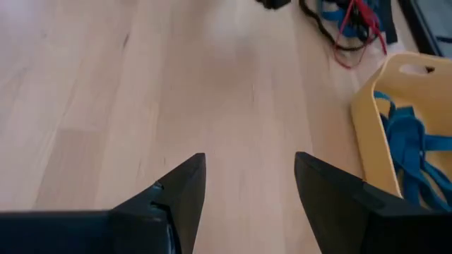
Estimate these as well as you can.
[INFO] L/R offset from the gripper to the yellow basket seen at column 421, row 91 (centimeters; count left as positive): -26
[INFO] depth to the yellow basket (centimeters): 31
